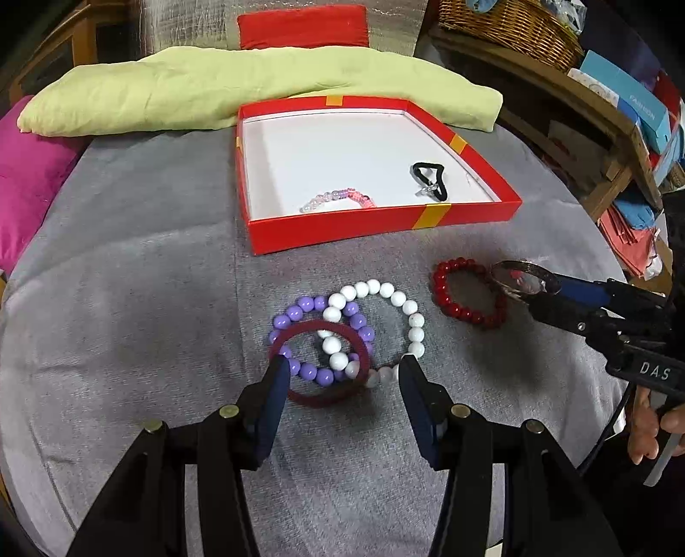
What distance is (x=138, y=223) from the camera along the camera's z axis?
0.18 meters

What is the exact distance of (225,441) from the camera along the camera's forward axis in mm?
61

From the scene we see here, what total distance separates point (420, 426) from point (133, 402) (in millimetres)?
156

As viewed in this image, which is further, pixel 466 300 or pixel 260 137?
pixel 260 137

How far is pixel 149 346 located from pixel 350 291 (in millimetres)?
133

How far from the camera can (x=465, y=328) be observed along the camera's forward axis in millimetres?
162

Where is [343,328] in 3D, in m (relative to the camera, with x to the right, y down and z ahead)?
(0.001, 0.018, 0.131)

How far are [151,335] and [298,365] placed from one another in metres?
0.10

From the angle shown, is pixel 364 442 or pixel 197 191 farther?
pixel 197 191

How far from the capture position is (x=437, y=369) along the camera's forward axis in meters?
0.15

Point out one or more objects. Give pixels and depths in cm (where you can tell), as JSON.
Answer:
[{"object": "green cushion", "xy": [213, 94], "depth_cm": 24.1}, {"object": "red box", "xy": [334, 229], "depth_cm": 17.6}, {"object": "magenta cushion", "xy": [25, 171]}, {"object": "wicker basket", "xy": [505, 25]}, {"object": "dark red bangle", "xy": [322, 399]}, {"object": "black band", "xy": [433, 178]}]

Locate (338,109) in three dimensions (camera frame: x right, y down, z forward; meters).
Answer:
(-0.006, -0.275, 0.321)

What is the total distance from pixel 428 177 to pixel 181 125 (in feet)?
1.10

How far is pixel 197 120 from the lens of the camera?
260 mm

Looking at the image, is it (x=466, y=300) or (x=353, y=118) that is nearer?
(x=466, y=300)

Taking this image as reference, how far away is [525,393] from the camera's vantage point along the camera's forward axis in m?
0.14

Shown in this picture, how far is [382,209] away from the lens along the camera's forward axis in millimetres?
172

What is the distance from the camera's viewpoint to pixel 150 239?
175 mm
